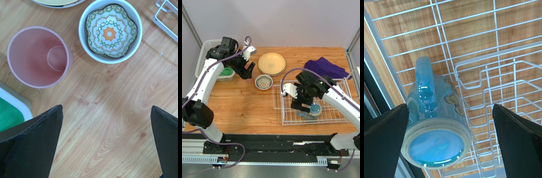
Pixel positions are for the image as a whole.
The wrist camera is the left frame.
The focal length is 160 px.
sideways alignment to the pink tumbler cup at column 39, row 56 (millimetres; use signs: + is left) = 136
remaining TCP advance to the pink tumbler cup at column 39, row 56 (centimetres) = 17.0
